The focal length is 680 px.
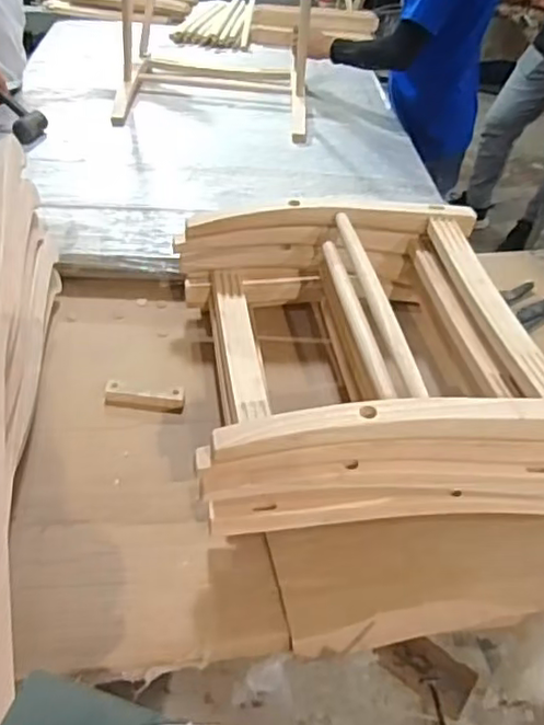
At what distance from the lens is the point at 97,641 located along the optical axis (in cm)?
73.6

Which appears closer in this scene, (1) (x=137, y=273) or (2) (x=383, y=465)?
(2) (x=383, y=465)

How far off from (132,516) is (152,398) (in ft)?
0.615

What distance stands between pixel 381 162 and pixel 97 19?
1.515 metres

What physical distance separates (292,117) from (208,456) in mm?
1229

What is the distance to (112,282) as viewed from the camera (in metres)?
1.219

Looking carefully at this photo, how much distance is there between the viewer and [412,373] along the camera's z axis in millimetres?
777

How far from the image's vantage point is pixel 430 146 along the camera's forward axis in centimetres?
186.6

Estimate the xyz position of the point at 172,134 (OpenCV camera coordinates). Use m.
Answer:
(-0.246, -0.564, 1.635)

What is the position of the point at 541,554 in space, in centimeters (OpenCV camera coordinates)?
(33.1, 23.6, 86.0)

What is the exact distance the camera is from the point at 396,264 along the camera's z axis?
1133 millimetres

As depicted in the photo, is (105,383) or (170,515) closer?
(170,515)

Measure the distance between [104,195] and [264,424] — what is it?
79.5 centimetres

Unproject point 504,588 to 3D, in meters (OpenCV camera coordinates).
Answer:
(0.278, 0.271, 0.838)

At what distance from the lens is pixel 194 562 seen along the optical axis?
0.810m

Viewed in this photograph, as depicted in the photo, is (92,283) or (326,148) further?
(326,148)

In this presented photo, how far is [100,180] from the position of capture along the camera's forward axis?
1368 mm

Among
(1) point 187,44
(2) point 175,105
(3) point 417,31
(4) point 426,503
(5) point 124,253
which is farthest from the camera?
(1) point 187,44

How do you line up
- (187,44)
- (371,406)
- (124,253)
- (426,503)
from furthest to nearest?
(187,44)
(124,253)
(426,503)
(371,406)

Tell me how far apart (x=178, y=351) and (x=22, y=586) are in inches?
17.46

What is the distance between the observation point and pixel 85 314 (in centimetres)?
114.6

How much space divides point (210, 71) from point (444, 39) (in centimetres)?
69.6

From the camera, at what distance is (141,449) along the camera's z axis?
36.77 inches
